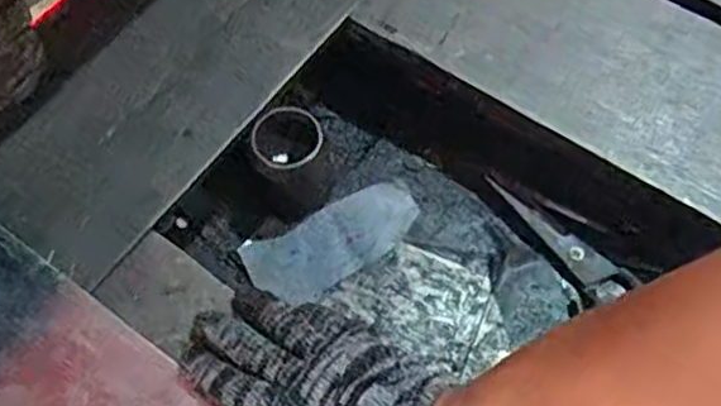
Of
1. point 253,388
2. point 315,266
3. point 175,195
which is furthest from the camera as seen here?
point 315,266

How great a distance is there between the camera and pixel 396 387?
459 millimetres

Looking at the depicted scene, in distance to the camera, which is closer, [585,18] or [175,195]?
[175,195]

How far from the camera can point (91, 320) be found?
508 millimetres

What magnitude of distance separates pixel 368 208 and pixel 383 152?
2.26 inches

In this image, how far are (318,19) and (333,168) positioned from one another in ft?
0.414

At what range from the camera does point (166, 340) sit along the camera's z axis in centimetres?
50.3

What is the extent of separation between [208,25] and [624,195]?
0.356 m

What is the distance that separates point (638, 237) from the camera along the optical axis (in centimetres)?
61.0

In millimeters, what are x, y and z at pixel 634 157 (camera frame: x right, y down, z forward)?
(202, -34, 567)

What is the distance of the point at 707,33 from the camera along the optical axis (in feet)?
2.014

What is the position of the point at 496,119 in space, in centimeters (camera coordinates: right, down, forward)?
(10.8, -6.6, 60.8)

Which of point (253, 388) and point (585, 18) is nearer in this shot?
point (253, 388)

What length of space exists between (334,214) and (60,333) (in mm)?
232

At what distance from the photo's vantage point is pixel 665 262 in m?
0.612

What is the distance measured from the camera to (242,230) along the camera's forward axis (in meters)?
0.641

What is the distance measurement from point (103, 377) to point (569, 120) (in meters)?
0.378

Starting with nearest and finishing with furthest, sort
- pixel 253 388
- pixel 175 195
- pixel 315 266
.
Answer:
pixel 253 388
pixel 175 195
pixel 315 266

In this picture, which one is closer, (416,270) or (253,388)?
(253,388)

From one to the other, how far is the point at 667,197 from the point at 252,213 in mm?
326

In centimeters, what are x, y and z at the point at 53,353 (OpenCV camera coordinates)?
(-20.0, 9.8, 49.8)

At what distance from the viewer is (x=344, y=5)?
0.637 m

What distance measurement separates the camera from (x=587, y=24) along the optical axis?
622 mm
